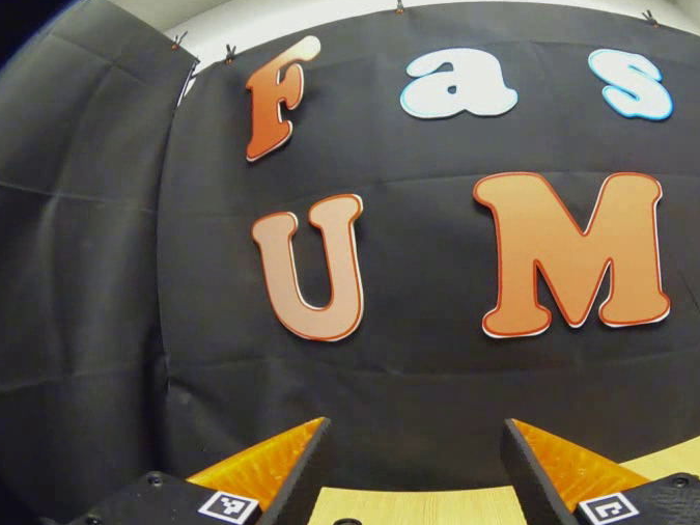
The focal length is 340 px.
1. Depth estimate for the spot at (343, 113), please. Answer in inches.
Its depth is about 21.4 inches.
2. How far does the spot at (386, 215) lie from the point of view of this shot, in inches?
Somewhere near 20.8 inches.
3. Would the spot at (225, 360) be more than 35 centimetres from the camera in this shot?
Yes
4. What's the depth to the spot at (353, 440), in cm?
Roughly 53.5 centimetres.
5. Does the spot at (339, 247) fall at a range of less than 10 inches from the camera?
No
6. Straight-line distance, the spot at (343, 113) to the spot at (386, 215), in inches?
9.1 inches or so.
